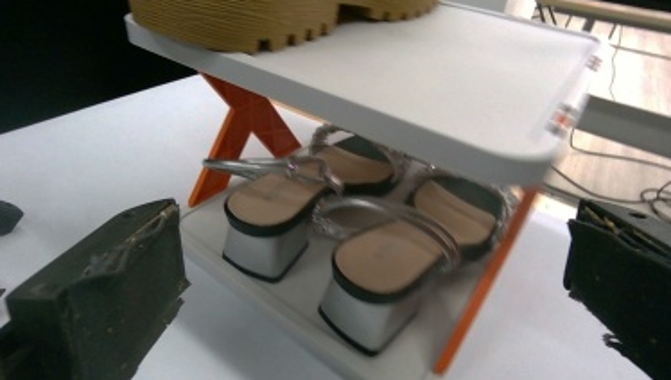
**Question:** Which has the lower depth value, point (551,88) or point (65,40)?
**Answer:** point (551,88)

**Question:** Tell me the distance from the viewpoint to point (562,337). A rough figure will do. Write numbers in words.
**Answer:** twenty-seven centimetres

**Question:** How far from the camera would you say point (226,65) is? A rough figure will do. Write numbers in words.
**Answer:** eighteen centimetres

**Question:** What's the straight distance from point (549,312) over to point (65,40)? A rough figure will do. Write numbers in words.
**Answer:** one hundred twenty-six centimetres

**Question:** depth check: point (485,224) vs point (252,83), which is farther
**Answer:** point (485,224)

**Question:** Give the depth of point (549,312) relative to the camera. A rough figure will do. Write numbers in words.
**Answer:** twenty-nine centimetres

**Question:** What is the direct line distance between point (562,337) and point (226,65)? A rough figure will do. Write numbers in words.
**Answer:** twenty-eight centimetres

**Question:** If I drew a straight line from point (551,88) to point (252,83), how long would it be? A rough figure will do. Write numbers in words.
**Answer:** fourteen centimetres

